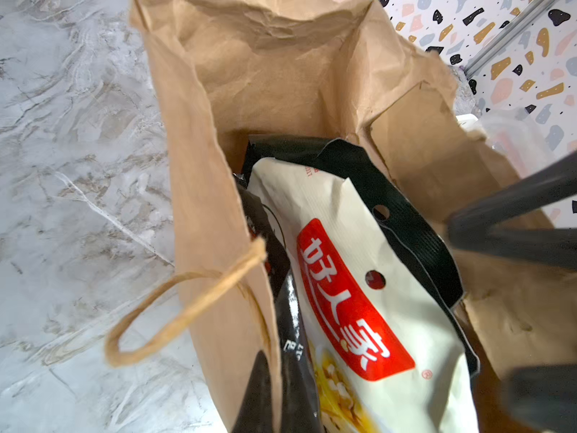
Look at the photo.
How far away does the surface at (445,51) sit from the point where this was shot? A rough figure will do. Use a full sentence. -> In camera coordinates, the surface at (445,51) has a depth of 74 centimetres.
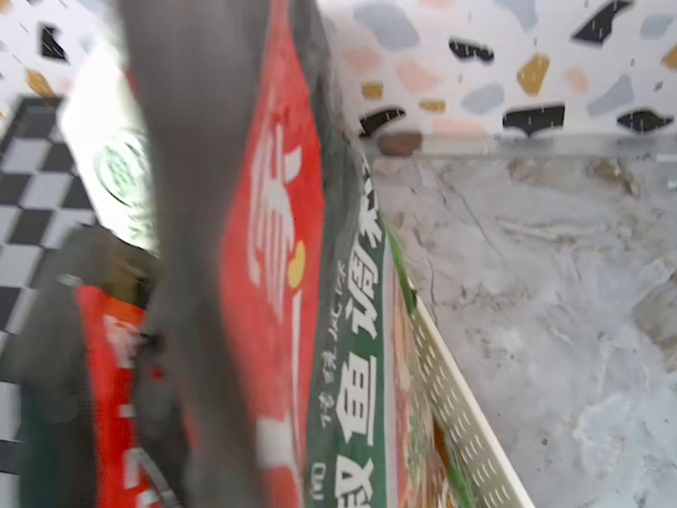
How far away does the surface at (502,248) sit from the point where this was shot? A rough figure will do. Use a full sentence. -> In camera coordinates, the surface at (502,248) has a depth of 45 centimetres.
